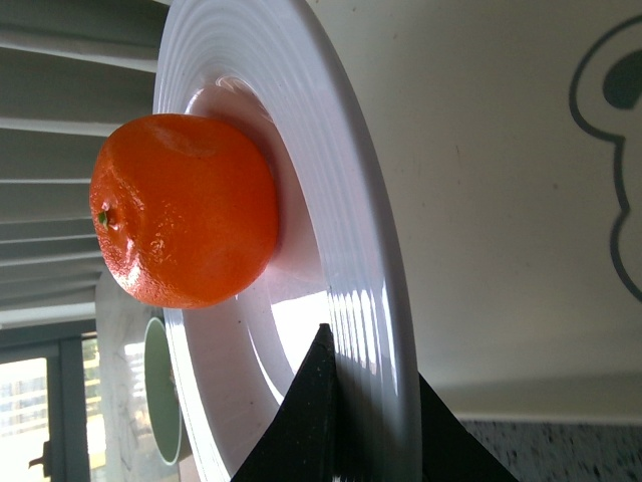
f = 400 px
The distance separating the surface at 488,17 and the surface at 279,193 is roughly 10.3 cm.
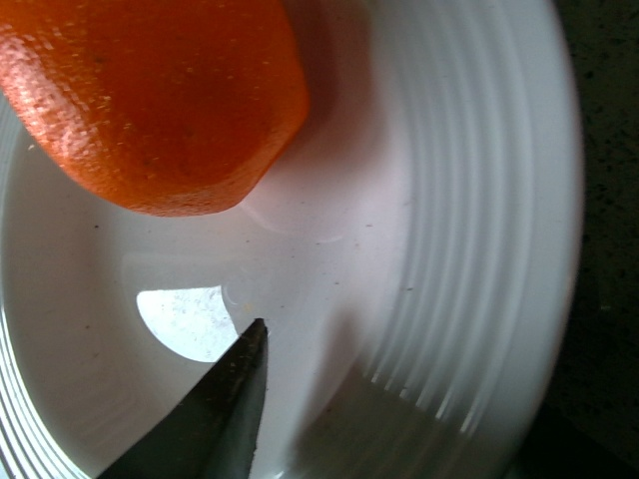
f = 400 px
The distance separating the surface at 205,394 and the surface at 552,196 is roughly 6.8 cm.
